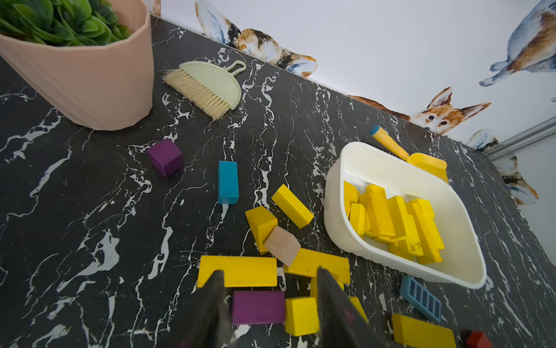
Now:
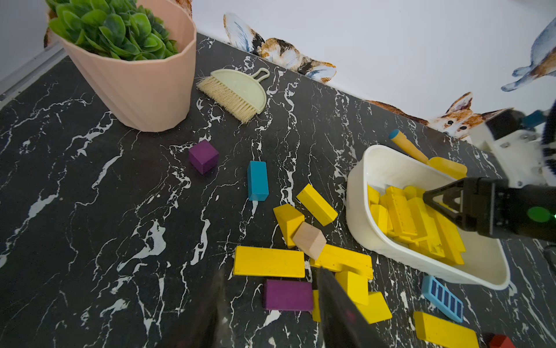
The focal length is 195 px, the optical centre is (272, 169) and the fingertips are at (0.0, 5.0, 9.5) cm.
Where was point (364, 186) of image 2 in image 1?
[340, 185]
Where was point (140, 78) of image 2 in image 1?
[77, 68]
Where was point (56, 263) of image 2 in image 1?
out of view
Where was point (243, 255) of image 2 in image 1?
[208, 265]
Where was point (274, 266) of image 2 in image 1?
[244, 275]
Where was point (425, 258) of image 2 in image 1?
[401, 259]
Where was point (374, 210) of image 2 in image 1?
[354, 210]
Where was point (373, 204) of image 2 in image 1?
[353, 203]
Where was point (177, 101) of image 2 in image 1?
[133, 96]
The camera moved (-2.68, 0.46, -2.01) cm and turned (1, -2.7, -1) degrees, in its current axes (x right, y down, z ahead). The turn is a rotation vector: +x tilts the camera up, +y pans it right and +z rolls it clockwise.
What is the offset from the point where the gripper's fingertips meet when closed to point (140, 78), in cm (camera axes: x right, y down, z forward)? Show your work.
In image 1: (77, 68)
Lens distortion: small
Corrected for the turn = (77, 68) rotated by (-1, 2.7, 1) degrees = (98, 73)
Shift in x = 98 − 140 = -42 px
Pixels from centre = 98 − 272 = -174 px
Depth = (focal length × move right − pixels from centre × move ahead) / shift = (195 × (-2.68) − (-174) × (-2.01)) / (-42) = (-522.6 − 349.74) / (-42) = -872.34 / (-42) = 20.8 cm
Right of the camera ≈ -14.0 cm
Down from the camera ≈ -9.1 cm
From the fingertips = (right, down, depth) − fingertips = (-14.0, -9.1, 20.8) − (0.0, 5.0, 9.5) = (-14.0, -14.1, 11.3) cm
Between the fingers? no
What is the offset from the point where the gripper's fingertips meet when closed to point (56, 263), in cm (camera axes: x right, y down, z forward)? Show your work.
In image 1: out of view, so can't triangulate
Depth ≈ 19.6 cm
Right of the camera ≈ -21.8 cm
Down from the camera ≈ 8.9 cm
From the fingertips = (right, down, depth) − fingertips = (-21.8, 8.9, 19.6) − (0.0, 5.0, 9.5) = (-21.8, 3.9, 10.1) cm
Between the fingers? no
